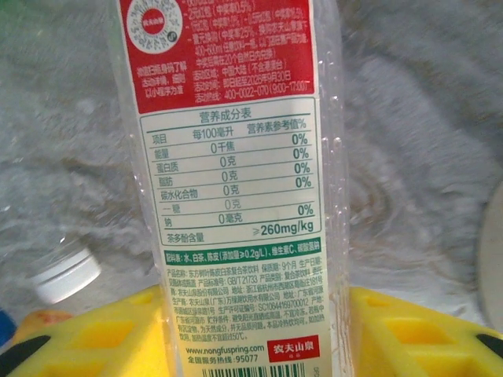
- In this image, which is closer: the white cap or the grey table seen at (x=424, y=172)?
- The nearer one is the white cap.
- Grasp planning: width of the white cap? A rough figure will do.
- Maybe 2 centimetres.
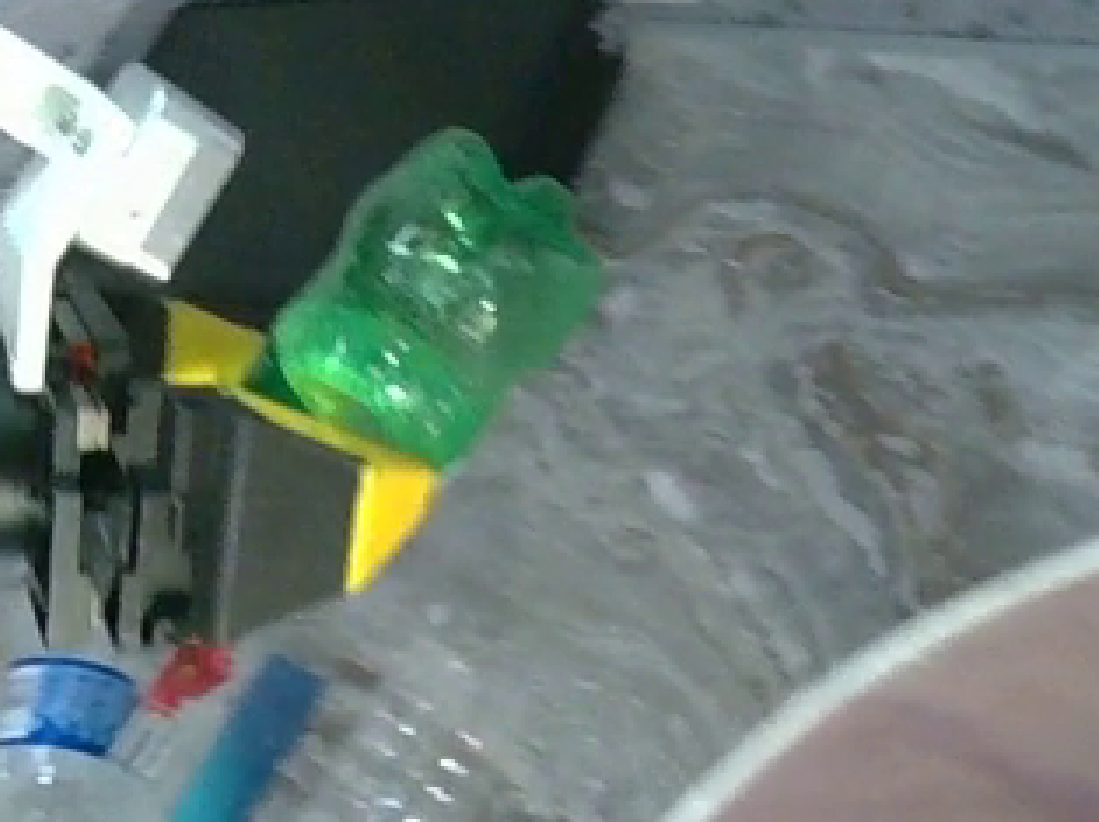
- Grasp planning: width of the green bottle? A rough figure will do.
- Maybe 6 centimetres.
